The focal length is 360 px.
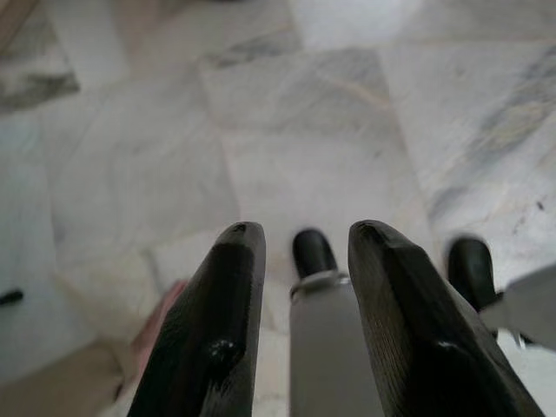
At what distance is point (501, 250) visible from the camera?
2.082ft

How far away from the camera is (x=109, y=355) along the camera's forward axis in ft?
1.866

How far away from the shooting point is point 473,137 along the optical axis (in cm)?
63.8

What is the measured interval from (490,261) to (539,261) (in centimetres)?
9.8

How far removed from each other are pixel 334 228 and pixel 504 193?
31.3 centimetres

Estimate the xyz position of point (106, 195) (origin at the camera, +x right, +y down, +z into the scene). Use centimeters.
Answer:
(-34.1, -2.7, 68.5)

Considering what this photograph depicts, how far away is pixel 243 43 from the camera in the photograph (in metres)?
0.659

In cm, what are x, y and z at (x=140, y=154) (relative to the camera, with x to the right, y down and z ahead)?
(-27.1, -10.5, 67.7)

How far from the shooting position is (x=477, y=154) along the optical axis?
638 mm

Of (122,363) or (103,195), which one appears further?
(103,195)

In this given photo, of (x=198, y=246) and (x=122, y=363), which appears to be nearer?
(x=122, y=363)

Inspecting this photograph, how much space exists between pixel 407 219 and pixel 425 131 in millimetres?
164

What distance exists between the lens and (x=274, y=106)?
657 mm

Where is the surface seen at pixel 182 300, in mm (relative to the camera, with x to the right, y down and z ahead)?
(-19, 18, 68)

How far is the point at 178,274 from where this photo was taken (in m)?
0.674

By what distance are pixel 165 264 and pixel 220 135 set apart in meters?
0.268

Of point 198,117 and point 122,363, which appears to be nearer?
point 122,363

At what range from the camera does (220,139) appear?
0.663 m

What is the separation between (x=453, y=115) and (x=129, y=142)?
2.004 feet

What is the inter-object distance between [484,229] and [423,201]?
0.120m

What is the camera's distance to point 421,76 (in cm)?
64.3
